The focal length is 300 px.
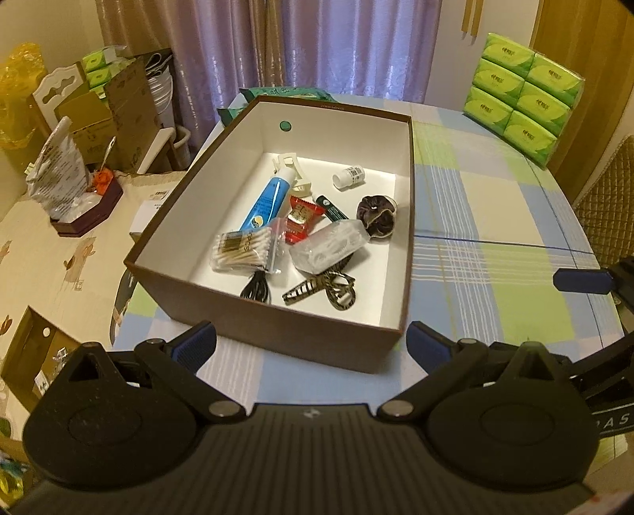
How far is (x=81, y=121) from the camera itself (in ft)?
2.37

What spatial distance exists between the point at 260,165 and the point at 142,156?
875mm

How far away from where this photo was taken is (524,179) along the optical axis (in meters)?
0.51

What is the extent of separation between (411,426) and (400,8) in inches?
58.86

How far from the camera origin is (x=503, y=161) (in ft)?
1.77

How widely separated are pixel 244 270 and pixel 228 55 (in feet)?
4.31

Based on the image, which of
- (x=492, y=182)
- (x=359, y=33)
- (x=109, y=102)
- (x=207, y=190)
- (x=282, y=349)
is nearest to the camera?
(x=282, y=349)

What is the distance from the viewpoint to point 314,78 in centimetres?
130.6

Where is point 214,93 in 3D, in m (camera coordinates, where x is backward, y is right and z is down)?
(-1.317, -0.511, -0.833)

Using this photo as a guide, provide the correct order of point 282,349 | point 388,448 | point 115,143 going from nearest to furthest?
point 388,448
point 282,349
point 115,143

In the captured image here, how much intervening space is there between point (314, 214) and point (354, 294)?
0.12m

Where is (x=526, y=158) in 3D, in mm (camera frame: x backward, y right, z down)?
(-552, 518, -230)

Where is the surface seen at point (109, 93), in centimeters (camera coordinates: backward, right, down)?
(-74.4, -72.0, -56.7)

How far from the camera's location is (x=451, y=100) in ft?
3.38

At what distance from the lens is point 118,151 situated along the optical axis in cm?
86.9

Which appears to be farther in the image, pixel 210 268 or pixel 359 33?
pixel 359 33

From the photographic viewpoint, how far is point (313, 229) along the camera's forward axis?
402 millimetres

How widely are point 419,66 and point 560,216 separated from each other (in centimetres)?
113.5

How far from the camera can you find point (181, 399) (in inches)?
2.52

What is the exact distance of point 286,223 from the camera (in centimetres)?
36.2

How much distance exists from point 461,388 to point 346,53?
4.929 feet

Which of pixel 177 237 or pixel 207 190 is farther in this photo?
pixel 207 190
